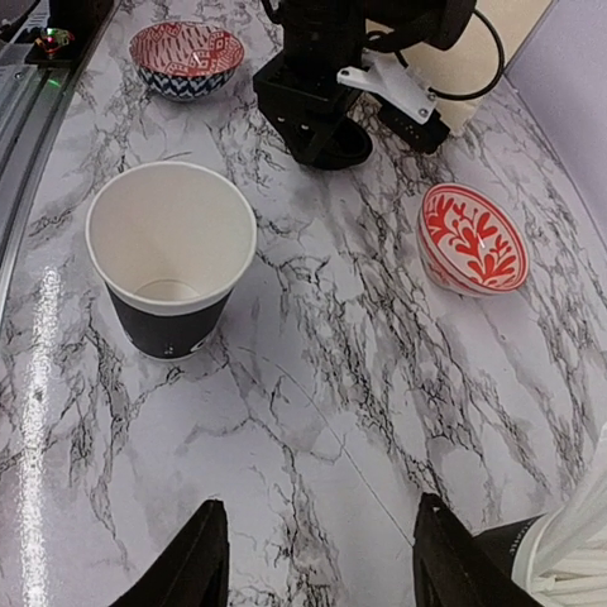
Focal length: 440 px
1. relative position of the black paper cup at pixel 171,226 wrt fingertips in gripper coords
That's 0.091 m to the left, 0.015 m up and 0.193 m forward.
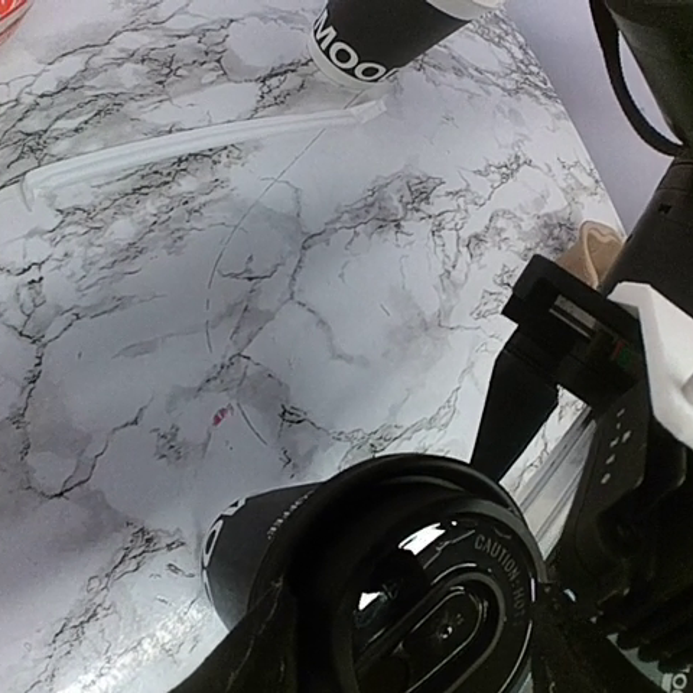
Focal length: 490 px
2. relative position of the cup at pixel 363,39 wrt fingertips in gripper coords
That's 0.029 m to the left, 0.155 m up and 0.242 m forward.
